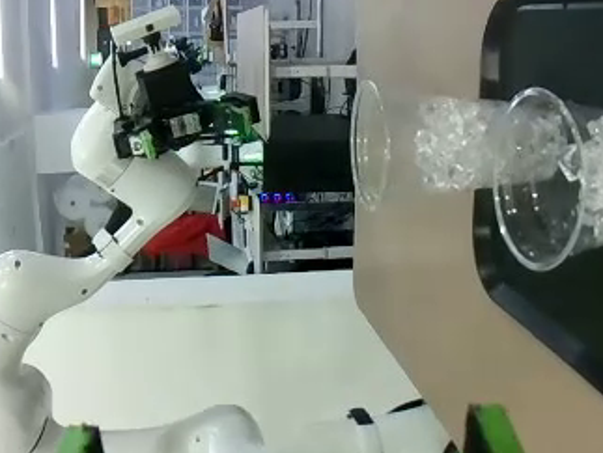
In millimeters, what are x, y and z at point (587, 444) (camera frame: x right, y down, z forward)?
(235, 175, 503)

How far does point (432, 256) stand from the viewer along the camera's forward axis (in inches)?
33.42

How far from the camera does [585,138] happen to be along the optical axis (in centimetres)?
34.2

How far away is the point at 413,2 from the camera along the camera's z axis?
0.88 meters

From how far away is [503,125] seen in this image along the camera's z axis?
0.42m

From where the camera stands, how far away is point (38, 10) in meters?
4.56

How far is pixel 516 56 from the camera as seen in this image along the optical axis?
574 millimetres

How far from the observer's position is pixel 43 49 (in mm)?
4729

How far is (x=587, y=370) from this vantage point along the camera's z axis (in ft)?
1.62

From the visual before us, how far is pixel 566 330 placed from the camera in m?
0.53

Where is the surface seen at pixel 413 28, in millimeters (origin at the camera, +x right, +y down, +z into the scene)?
(155, -265, 887)

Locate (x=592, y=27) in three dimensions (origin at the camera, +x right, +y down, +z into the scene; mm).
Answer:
(217, -145, 458)
